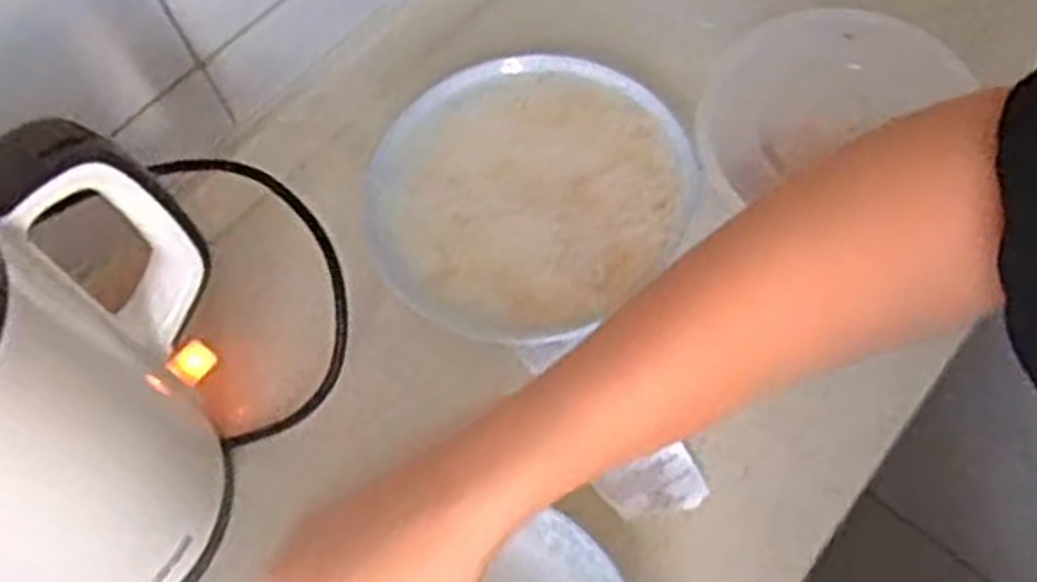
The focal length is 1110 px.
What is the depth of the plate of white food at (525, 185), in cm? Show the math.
Edge pixels: (364, 203), (695, 203)
True size ≈ 20.2 cm
Size in the image = 695 − 364 = 331 px
Distance from the camera = focal length × true size ÷ size in the image = 1110 × 20.2 ÷ 331 = 67.7 cm
